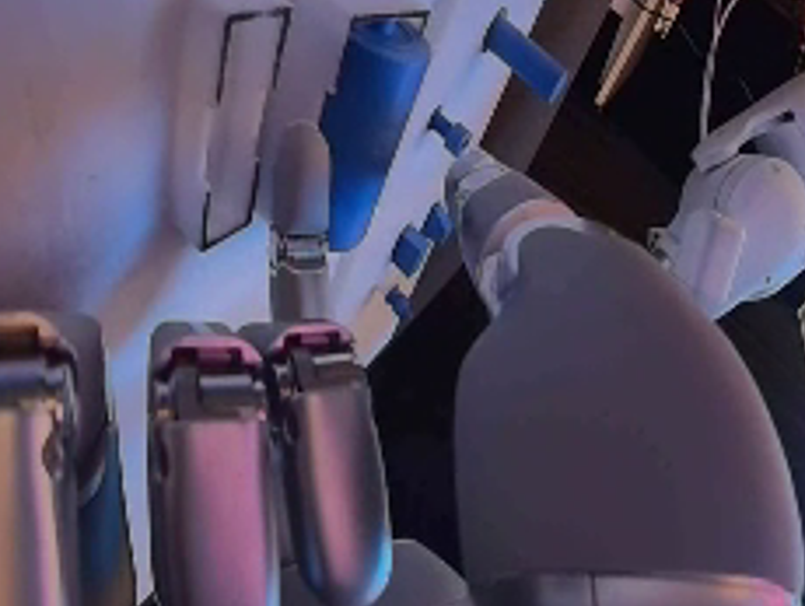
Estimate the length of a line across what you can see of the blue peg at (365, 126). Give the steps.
Real size ≈ 2.2 cm
Edge pixels: (325, 113), (401, 139)
Size in pixels = √((401 − 325)² + (139 − 113)²) = 80 px
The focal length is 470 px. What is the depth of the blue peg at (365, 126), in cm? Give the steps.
Distance = focal length × real size ÷ size in pixels = 470 × 2.2 ÷ 80 = 12.9 cm
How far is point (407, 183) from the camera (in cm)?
24.5
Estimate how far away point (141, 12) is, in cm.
8.0
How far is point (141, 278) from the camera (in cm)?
12.1
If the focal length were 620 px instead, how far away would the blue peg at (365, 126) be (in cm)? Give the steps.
Distance = focal length × real size ÷ size in pixels = 620 × 2.2 ÷ 80 = 17.1 cm
